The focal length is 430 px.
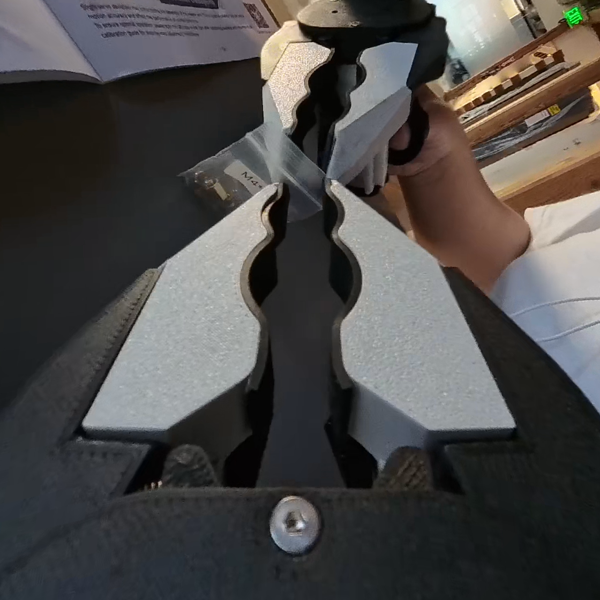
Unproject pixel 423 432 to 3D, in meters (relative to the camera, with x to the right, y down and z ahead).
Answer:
(0.018, 0.018, 0.068)

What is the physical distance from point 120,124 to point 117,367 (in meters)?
0.12

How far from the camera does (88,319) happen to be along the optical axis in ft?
0.42

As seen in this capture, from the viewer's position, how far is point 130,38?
0.17m

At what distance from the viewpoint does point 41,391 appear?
0.243ft

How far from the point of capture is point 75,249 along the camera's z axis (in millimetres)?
132

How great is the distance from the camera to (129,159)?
15.8 cm

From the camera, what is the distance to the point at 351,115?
160mm

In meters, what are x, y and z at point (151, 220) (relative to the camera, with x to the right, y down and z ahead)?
(-0.055, -0.031, 0.158)

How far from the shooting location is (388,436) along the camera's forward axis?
0.07 m

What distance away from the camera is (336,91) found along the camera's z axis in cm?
21.6

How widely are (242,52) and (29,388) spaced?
0.815 feet

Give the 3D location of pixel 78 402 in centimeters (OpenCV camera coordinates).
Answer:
(-3.5, 1.5, 7.3)

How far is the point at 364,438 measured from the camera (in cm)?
7.8
